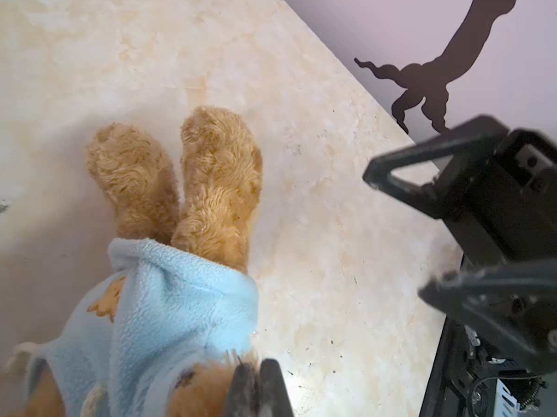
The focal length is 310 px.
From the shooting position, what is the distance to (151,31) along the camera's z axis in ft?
1.287

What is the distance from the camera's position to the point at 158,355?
13.7 centimetres

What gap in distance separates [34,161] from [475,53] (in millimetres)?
663

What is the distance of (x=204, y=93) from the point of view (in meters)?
0.392

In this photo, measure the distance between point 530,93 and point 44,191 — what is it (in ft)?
2.316

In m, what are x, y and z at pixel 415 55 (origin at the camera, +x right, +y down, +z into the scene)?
(0.255, -0.271, 0.607)

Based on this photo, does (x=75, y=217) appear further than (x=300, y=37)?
No

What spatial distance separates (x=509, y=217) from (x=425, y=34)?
51.2 cm

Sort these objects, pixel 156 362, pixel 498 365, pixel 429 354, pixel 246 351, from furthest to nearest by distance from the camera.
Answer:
pixel 498 365 → pixel 429 354 → pixel 246 351 → pixel 156 362

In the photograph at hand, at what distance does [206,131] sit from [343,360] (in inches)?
10.37

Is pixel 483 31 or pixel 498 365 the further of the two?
pixel 483 31

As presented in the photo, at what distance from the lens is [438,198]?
0.210 metres

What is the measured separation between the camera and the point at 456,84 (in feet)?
1.956

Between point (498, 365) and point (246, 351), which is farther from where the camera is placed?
point (498, 365)

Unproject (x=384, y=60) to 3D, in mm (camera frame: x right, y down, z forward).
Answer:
(210, -277, 639)

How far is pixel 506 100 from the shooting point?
57.0cm

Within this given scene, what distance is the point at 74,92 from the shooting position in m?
0.302

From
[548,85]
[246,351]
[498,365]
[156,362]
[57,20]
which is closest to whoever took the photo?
[156,362]

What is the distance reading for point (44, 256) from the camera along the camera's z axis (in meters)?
0.231

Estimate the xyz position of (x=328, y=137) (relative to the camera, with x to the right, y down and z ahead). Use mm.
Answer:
(75, -102, 481)

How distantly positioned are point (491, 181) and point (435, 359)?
0.279 meters

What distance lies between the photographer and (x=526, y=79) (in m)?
0.541

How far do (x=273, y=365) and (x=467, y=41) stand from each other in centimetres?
64.4
